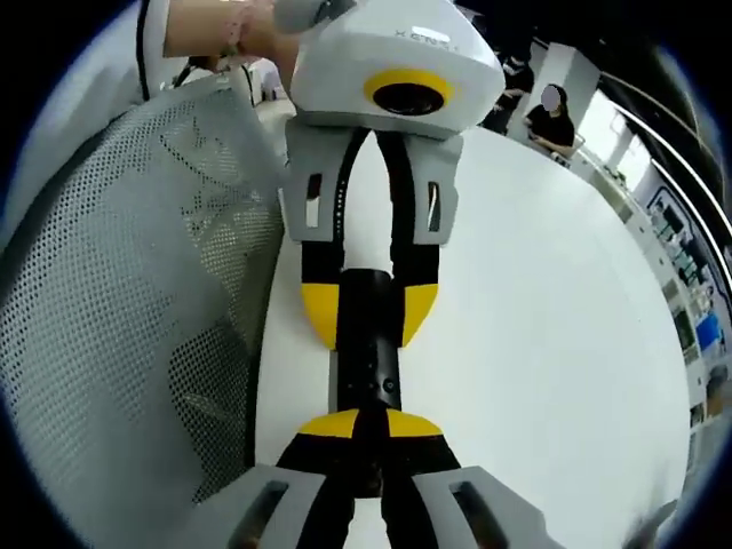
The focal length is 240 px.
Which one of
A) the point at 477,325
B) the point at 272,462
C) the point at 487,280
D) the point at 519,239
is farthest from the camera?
the point at 519,239

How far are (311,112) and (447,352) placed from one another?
6.78 inches

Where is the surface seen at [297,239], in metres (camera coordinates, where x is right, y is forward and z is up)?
(-0.037, 0.123, 0.028)

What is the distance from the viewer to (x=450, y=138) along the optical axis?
105 millimetres

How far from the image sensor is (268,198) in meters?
0.229

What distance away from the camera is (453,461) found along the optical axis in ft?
0.196

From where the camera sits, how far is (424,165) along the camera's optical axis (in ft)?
0.374

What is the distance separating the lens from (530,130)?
124.1cm

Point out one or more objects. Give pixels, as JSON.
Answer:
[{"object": "seated person", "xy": [555, 120]}]

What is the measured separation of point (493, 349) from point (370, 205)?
0.186 metres

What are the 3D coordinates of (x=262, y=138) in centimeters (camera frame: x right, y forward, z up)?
(-11.1, 20.0, 16.2)

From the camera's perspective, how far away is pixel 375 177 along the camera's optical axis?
280 mm

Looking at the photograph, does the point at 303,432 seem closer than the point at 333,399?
Yes

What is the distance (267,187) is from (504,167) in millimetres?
457

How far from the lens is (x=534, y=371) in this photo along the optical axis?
167 mm

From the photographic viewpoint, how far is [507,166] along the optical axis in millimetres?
406

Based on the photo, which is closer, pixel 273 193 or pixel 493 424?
pixel 493 424

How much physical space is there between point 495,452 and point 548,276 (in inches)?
8.42
